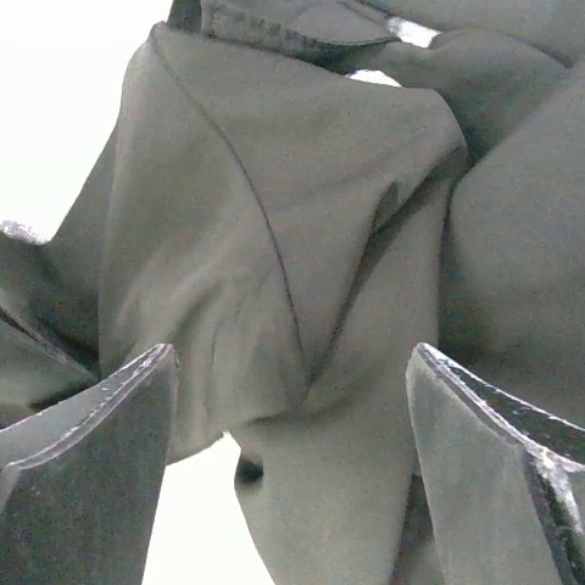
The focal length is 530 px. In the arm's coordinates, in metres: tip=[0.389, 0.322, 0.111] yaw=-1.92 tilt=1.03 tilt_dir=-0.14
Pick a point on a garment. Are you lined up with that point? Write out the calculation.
Garment: pixel (538, 210)
Spot straight below the gripper: (342, 352)
Offset right in the image ≈ 0.074 m
Offset up in the image ≈ 0.052 m
Image right, in the arm's axes = (cos(yaw), sin(yaw)) = (cos(-1.92), sin(-1.92)) = (-0.342, -0.940)
Image up, in the arm's axes = (-sin(yaw), cos(yaw)) = (0.940, -0.342)
Move = offset right × image right + offset up × image up = 0.074 × (-0.342, -0.940) + 0.052 × (0.940, -0.342) = (0.024, -0.087) m
Goal = tip + move = (0.389, 0.322) + (0.024, -0.087) = (0.413, 0.235) m
Distance to move = √(0.024² + (-0.087)²) = 0.090 m
Lined up (within 0.02 m)? 0.090 ≥ 0.02, so no
